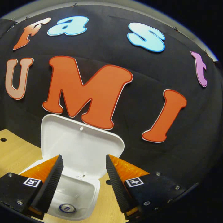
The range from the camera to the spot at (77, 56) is 30.9 cm.
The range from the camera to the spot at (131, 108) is 39.4 cm.
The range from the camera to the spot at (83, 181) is 20.3 cm.
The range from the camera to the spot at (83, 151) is 18.9 cm.
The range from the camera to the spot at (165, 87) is 36.6 cm.
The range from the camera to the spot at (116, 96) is 36.9 cm.
